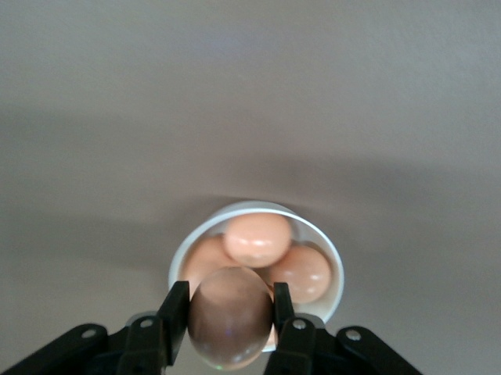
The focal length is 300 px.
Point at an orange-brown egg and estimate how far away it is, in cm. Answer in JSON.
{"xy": [303, 269], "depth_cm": 20.6}
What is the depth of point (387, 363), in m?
0.093
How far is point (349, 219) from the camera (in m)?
0.240
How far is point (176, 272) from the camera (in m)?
0.207
